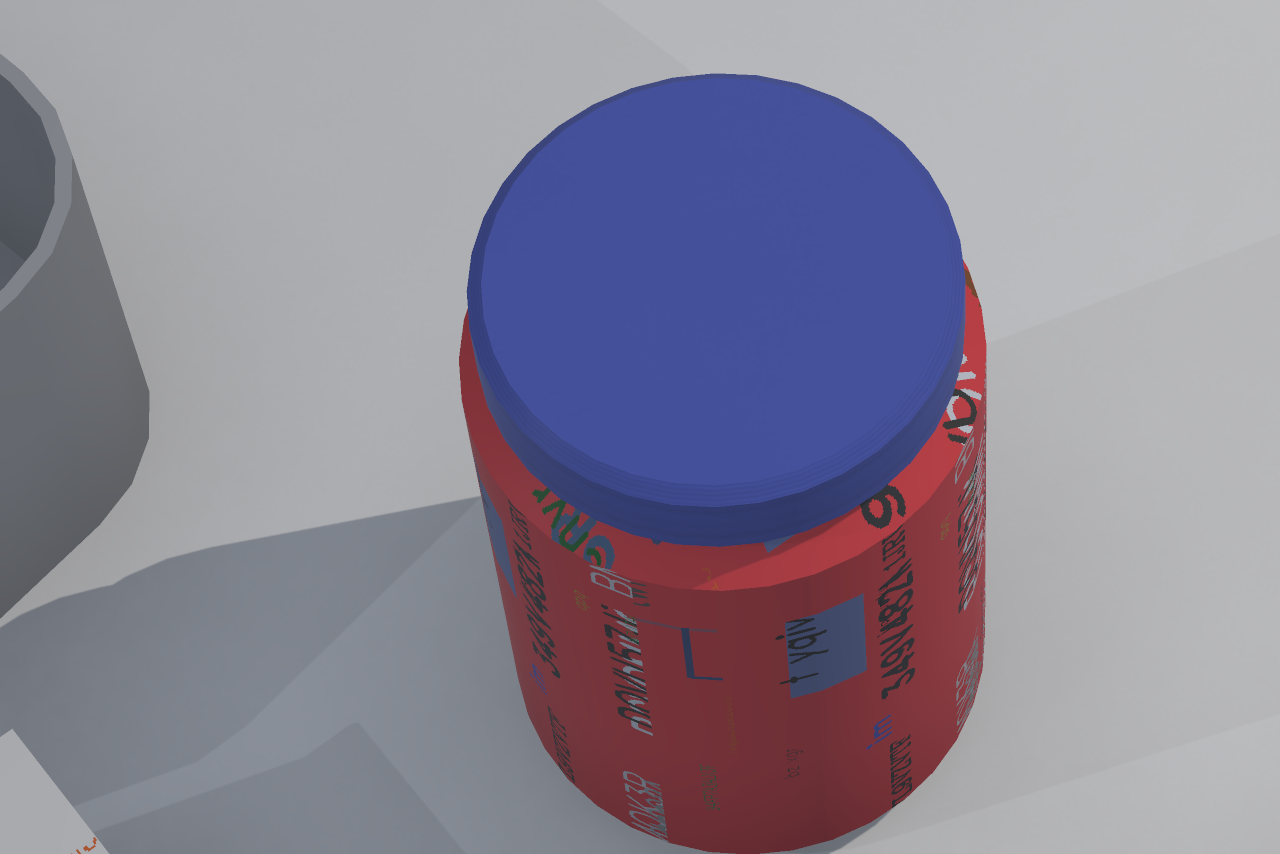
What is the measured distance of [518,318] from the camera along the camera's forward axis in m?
0.591

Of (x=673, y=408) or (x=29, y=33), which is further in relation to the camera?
(x=29, y=33)

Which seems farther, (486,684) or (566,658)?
(486,684)

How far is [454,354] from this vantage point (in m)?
0.718

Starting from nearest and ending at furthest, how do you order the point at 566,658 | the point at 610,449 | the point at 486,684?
1. the point at 610,449
2. the point at 566,658
3. the point at 486,684

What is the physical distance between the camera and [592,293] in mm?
593

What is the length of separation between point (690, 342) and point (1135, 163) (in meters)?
0.158

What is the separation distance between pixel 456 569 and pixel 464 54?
0.299 feet

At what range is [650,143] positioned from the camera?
0.602 metres

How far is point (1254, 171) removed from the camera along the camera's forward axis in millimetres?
725

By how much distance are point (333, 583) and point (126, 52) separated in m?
0.102

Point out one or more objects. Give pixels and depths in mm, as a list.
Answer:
- jar [732, 458]: 580 mm

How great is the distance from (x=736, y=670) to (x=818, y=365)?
5.0 cm

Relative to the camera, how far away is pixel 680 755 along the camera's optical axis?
0.642m

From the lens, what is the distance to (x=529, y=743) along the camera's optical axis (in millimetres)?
687

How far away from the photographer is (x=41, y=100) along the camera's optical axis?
26.04 inches

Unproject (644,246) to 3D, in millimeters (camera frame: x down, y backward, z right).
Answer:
(-23, -595, 1)

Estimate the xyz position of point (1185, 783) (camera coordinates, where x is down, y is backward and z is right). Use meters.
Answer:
(0.052, -0.677, 0.079)
